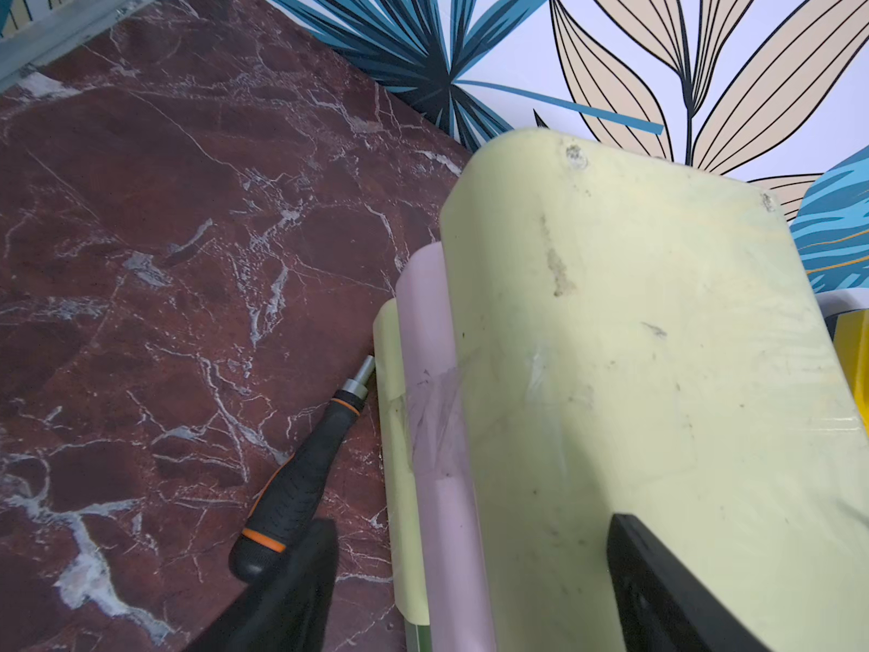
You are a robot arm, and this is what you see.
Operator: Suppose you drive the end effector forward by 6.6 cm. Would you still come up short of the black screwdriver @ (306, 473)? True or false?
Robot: true
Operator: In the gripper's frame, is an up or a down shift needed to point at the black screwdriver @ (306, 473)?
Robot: down
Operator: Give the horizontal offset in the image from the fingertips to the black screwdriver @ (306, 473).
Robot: 11.0 cm left
